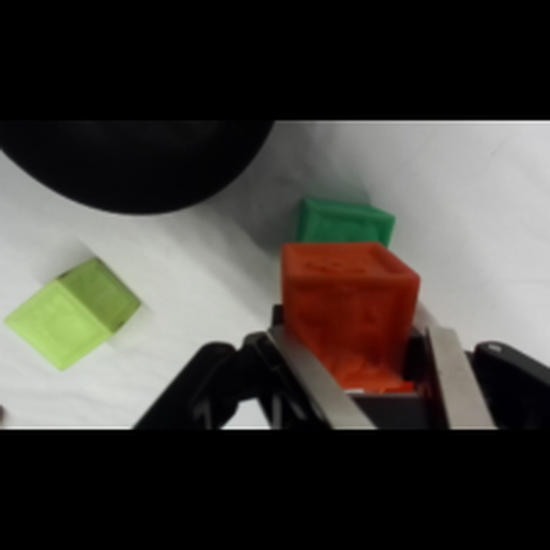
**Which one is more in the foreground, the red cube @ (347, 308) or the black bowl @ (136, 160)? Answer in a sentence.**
Of the red cube @ (347, 308) and the black bowl @ (136, 160), the lower depth value goes to the red cube.

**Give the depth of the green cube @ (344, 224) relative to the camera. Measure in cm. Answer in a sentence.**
The green cube @ (344, 224) appears at a camera distance of 18.6 cm.

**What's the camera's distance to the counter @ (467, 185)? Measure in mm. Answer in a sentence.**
From where the picture was taken, the counter @ (467, 185) is about 231 mm away.

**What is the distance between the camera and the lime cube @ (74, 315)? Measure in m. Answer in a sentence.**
The lime cube @ (74, 315) has a depth from the camera of 0.210 m.

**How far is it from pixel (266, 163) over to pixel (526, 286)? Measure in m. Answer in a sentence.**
Pixel (266, 163) and pixel (526, 286) sit about 0.246 m from each other.

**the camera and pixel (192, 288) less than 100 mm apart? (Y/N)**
N

